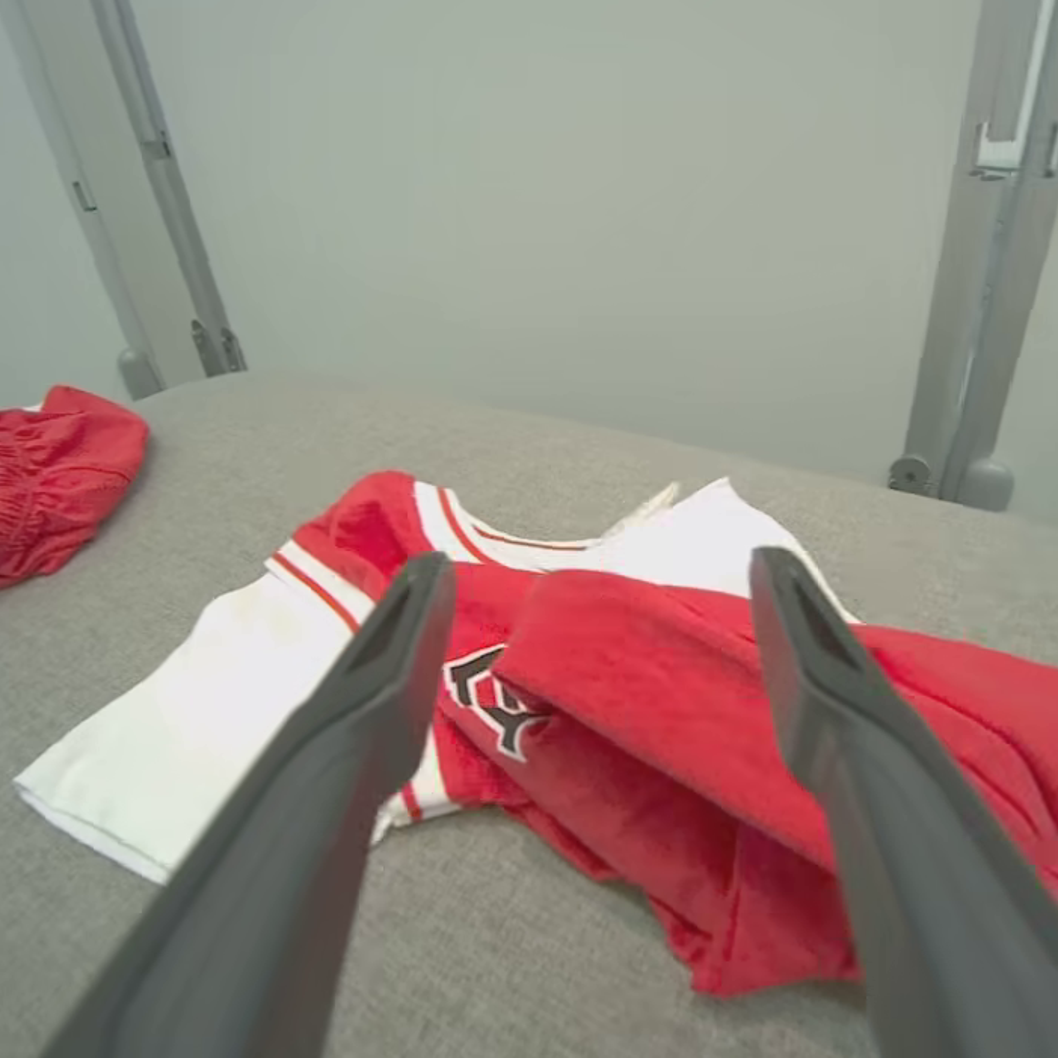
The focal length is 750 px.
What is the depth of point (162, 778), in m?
0.244
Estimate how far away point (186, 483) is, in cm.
42.5
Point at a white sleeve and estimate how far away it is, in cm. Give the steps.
Position in the image: (136, 776)
Opposite edges: (82, 841), (289, 573)
Size in the image = sqrt((289 - 82)^2 + (841 - 573)^2) = 339 px
Actual size: about 11.9 cm
Distance from the camera = focal length * actual size / size in the image = 750 * 11.9 / 339 = 26.3 cm
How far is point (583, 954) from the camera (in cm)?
18.7
